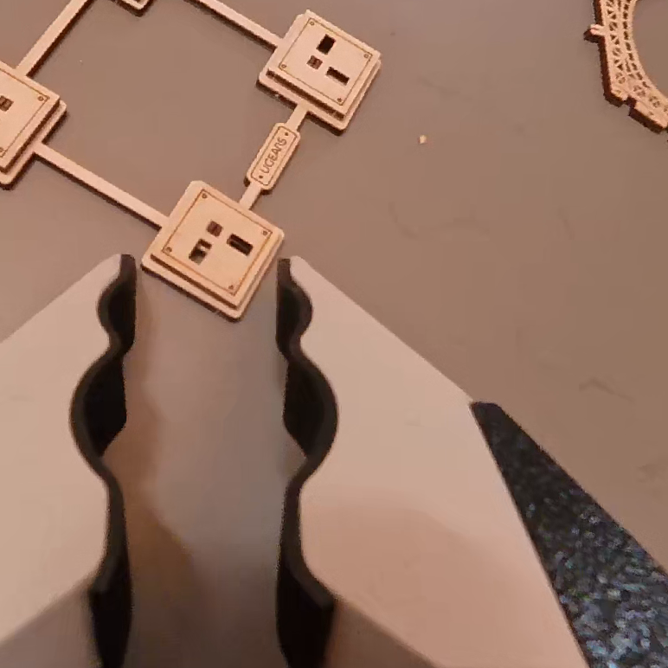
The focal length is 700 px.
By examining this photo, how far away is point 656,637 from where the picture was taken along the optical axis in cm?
7.3

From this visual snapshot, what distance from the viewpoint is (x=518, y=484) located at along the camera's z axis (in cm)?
8.8

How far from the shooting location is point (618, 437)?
0.185m

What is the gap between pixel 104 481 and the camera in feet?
0.258

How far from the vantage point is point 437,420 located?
97mm

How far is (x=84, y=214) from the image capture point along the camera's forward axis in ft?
0.492

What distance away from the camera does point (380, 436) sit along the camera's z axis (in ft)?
0.302

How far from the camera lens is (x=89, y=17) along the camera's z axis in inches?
6.50
